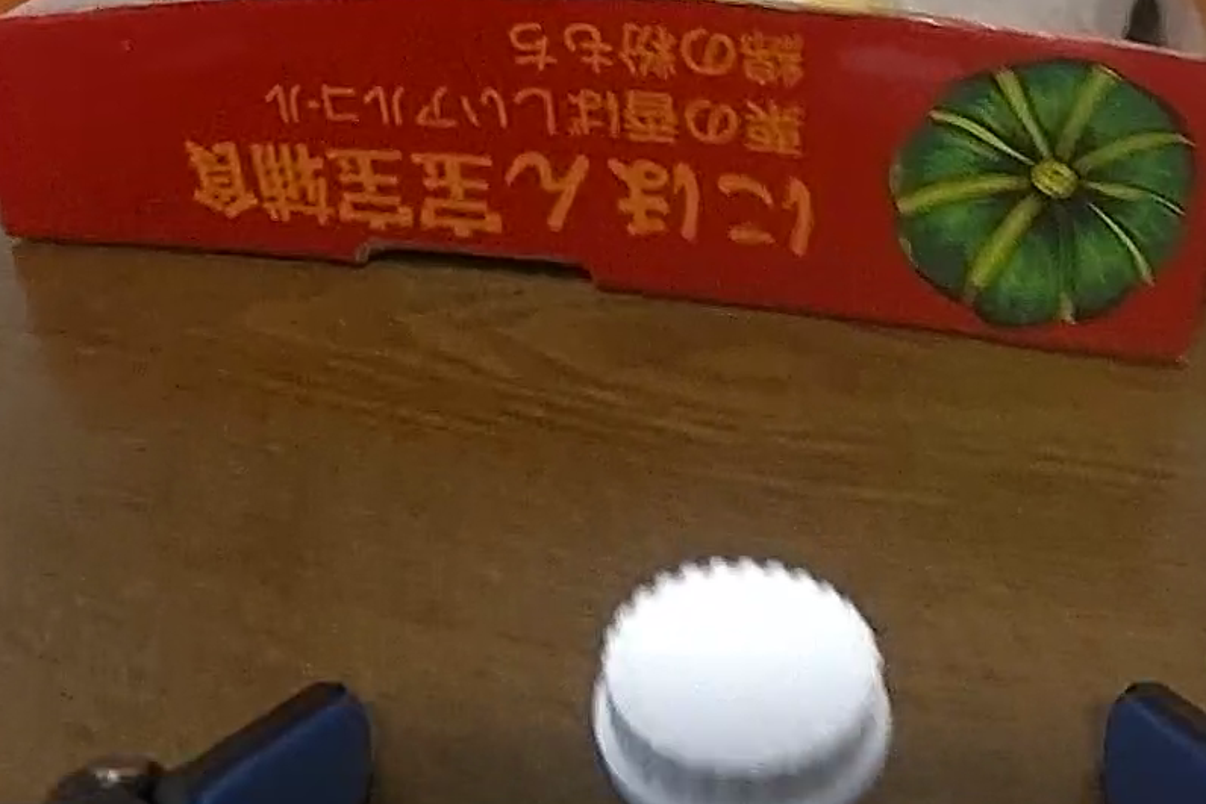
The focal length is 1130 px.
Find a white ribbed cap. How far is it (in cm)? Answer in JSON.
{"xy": [743, 707], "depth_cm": 13.9}
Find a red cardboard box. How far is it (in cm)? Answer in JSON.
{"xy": [870, 167], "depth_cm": 21.3}
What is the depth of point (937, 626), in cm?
17.3
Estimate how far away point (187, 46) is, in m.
0.223
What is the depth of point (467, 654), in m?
0.168
